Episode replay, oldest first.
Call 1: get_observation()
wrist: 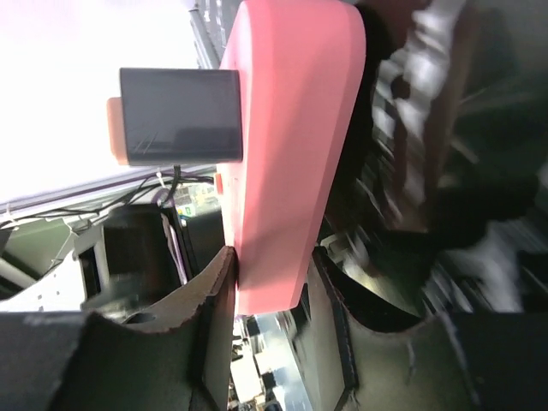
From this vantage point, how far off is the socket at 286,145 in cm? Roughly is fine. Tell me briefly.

Approximately 10 cm.

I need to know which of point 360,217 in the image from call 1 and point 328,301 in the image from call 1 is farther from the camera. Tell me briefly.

Point 360,217 in the image from call 1 sits farther back.

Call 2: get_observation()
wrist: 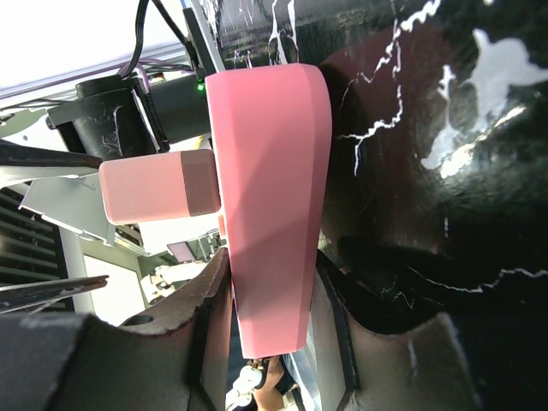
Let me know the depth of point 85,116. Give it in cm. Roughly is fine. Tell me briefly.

30 cm.

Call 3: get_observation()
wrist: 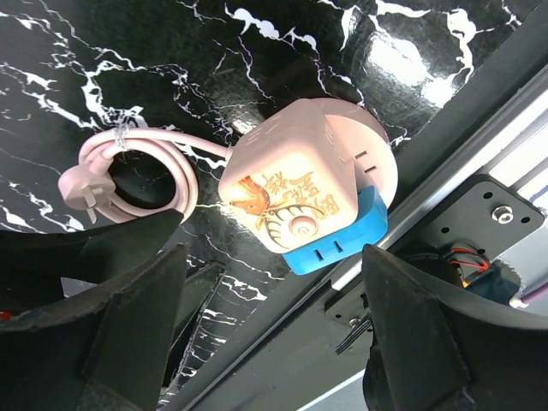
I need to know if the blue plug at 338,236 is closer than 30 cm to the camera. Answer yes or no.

yes

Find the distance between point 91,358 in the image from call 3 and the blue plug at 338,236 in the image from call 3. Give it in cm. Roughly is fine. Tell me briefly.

13 cm or so.

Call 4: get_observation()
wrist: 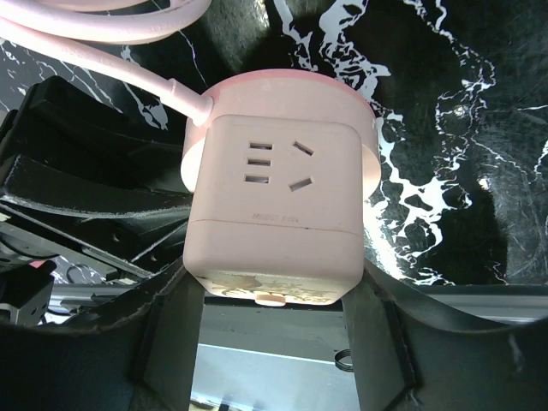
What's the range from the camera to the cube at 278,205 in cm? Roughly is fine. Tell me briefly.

Looks like 11 cm.

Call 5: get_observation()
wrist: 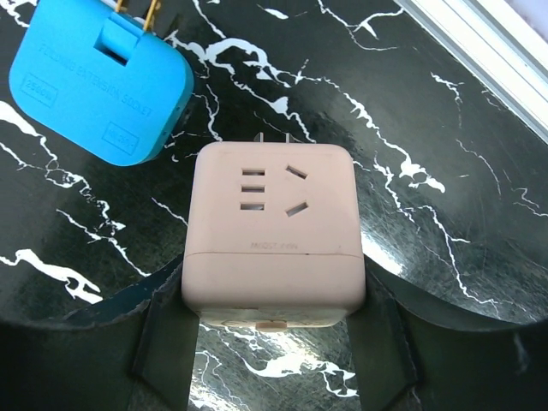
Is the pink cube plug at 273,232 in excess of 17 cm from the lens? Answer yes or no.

no

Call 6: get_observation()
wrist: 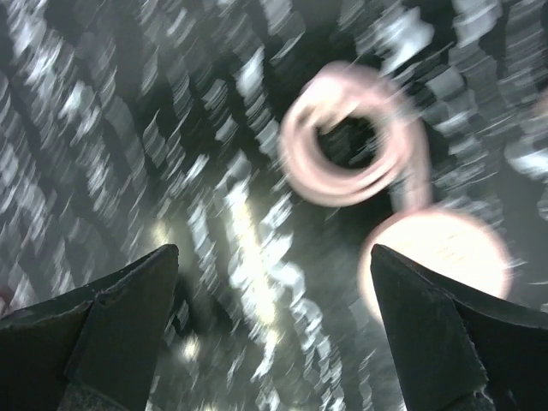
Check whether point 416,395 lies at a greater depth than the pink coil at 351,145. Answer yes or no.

no

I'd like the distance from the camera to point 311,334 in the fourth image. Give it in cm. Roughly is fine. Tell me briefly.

Roughly 40 cm from the viewpoint.

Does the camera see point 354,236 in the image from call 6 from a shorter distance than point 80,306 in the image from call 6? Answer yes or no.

no

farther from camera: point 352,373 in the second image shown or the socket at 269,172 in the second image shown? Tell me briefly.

It would be the socket at 269,172 in the second image shown.

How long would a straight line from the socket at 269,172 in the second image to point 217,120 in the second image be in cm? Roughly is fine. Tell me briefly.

~2 cm

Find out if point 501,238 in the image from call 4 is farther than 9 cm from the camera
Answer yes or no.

yes

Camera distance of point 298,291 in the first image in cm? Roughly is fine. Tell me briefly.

It's 15 cm away.

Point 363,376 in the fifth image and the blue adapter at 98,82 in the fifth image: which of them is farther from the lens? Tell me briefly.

I think the blue adapter at 98,82 in the fifth image.

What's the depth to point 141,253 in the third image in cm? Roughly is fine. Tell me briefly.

25 cm, roughly.

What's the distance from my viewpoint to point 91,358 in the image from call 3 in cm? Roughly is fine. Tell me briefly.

It's roughly 7 cm from the lens.

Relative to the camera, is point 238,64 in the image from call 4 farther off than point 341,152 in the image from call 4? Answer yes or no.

yes

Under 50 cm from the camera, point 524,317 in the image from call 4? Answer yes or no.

yes

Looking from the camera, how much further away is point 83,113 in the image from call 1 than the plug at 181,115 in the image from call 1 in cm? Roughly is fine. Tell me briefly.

Something like 41 cm.

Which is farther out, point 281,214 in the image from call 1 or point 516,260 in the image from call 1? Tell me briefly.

Farther: point 281,214 in the image from call 1

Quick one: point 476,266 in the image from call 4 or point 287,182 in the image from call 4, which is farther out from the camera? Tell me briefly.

I think point 476,266 in the image from call 4.

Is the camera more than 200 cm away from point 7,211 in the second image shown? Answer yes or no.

yes

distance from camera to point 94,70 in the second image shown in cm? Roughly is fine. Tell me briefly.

The camera is 65 cm from point 94,70 in the second image shown.

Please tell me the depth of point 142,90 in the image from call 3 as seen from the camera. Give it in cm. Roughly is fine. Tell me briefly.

I'd estimate 23 cm.

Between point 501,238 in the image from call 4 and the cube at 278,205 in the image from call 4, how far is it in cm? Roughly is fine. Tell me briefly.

That's roughly 17 cm.

